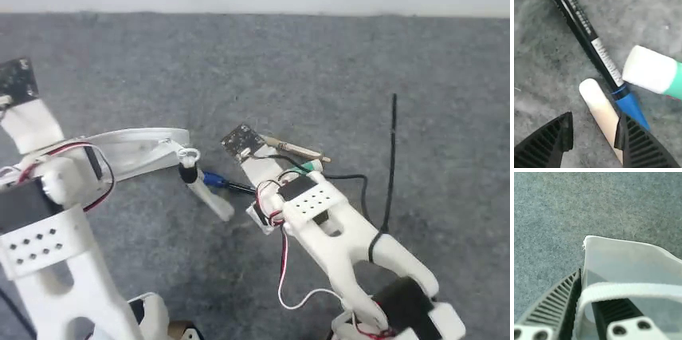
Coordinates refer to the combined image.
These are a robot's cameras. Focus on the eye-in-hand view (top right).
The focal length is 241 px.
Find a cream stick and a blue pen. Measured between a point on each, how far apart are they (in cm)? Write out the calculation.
Cream stick: pixel (596, 100), depth ≈ 13.6 cm
Blue pen: pixel (582, 22), depth ≈ 12.8 cm
Offset across the image ≈ 4.3 cm
Depth offset = 13.6 - 12.8 = 0.8 cm
Total distance = √(offset across the image² + depth offset²) = √(4.3² + 0.8²) = 4.4 cm
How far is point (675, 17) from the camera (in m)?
0.137
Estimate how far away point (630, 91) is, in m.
0.141
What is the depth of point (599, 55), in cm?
13.1
